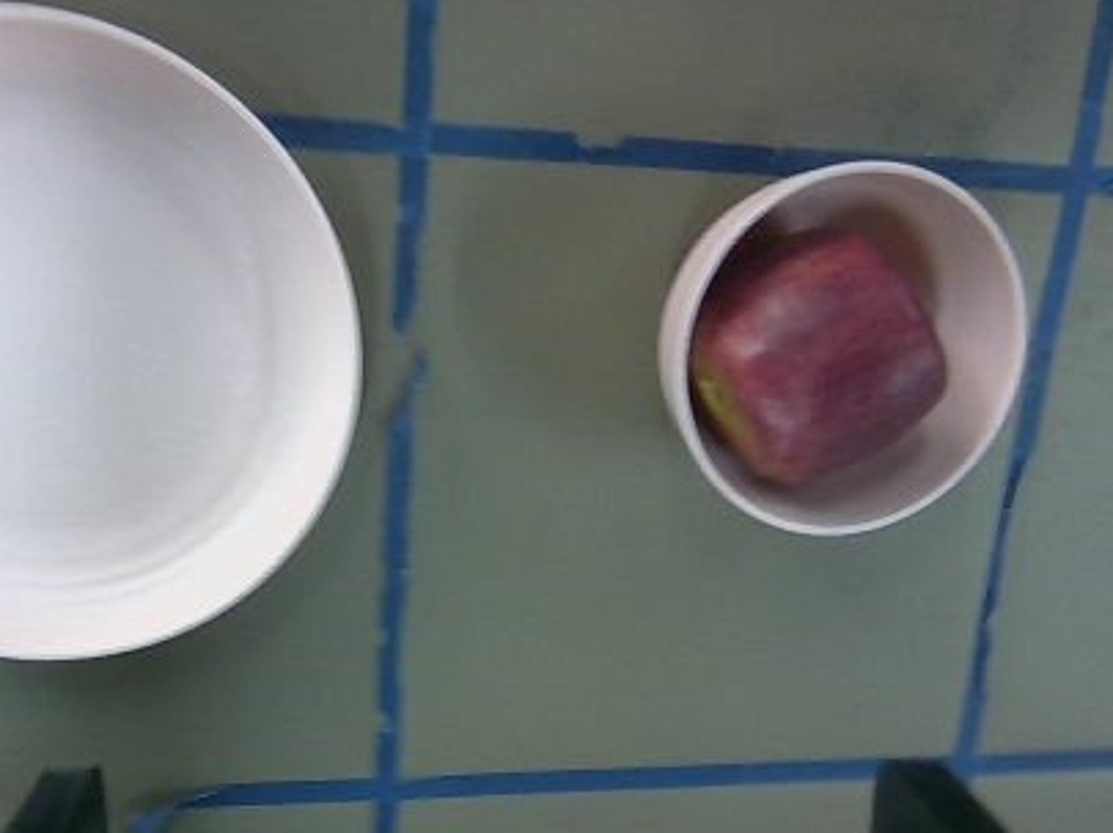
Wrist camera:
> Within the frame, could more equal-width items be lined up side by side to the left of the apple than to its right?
yes
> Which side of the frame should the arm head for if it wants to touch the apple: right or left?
right
